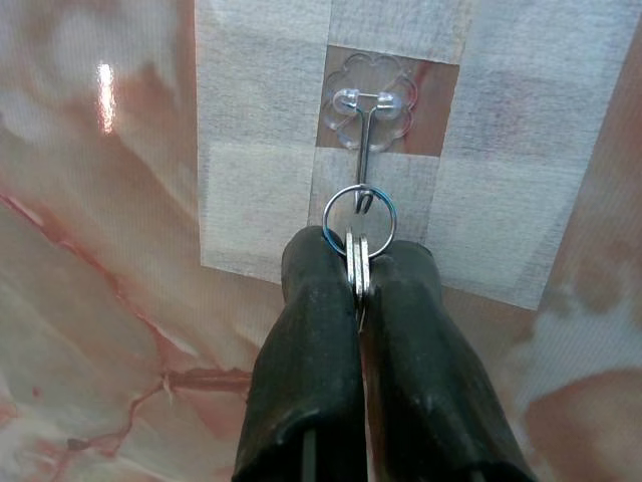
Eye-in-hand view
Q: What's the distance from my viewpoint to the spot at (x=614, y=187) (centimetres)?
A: Close to 8.6 centimetres.
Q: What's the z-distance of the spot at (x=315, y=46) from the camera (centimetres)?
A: 8.6 centimetres.
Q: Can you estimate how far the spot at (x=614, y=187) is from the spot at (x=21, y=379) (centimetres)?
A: 21.2 centimetres or so.
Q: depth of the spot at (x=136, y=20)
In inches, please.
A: 3.6 inches or so.
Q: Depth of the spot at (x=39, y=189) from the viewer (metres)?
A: Depth: 0.120 metres.
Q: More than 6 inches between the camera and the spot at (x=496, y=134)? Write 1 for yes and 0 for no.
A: 0
